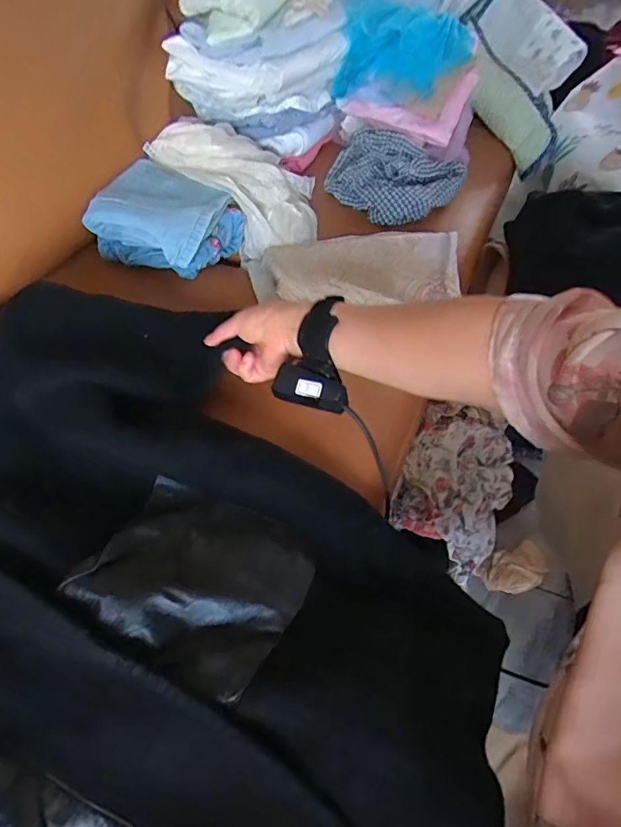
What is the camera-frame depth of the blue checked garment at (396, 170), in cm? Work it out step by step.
Opposite edges: (332, 166), (455, 196)
Real span across the view ≈ 20.0 cm
Apparent span = √((455 − 332)² + (196 − 166)²) = 127 px
Focal length ≈ 490 px
Distance = focal length × real span / apparent span = 490 × 20.0 / 127 = 77.2 cm
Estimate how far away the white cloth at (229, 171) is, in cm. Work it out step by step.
Opposite edges: (187, 118), (300, 242)
Real span across the view ≈ 26.8 cm
Apparent span = √((300 − 187)² + (242 − 118)²) = 168 px
Distance = focal length × real span / apparent span = 490 × 26.8 / 168 = 78.2 cm
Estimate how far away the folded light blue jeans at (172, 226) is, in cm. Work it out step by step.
Opposite edges: (97, 192), (238, 252)
Real span across the view ≈ 22.6 cm
Apparent span = √((238 − 97)² + (252 − 192)²) = 153 px
Distance = focal length × real span / apparent span = 490 × 22.6 / 153 = 72.4 cm
